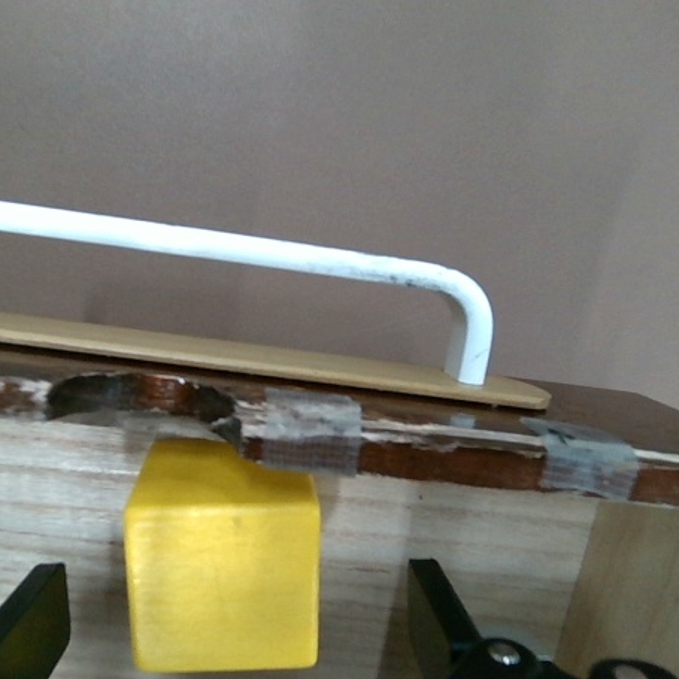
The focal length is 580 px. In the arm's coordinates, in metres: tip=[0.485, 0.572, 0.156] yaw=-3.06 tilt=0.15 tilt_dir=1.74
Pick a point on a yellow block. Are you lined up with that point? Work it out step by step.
Yellow block: at (221, 529)
Where the gripper would land: (239, 570)
Error right in the image ≈ -0.003 m
Error up in the image ≈ 0.026 m
Image right, in the arm's axes = (cos(yaw), sin(yaw)) = (cos(-3.06), sin(-3.06)) = (-0.997, -0.082)
Image up, in the arm's axes = (-sin(yaw), cos(yaw)) = (0.082, -0.997)
Move = error right × image right + error up × image up = -0.003 × (-0.997, -0.082) + 0.026 × (0.082, -0.997) = (0.005, -0.026) m
New position = tip + move = (0.485, 0.572) + (0.005, -0.026) = (0.490, 0.546) m
Distance to move = √(0.005² + (-0.026)²) = 0.026 m
Lined up (within 0.02 m)? 0.026 ≥ 0.02, so no
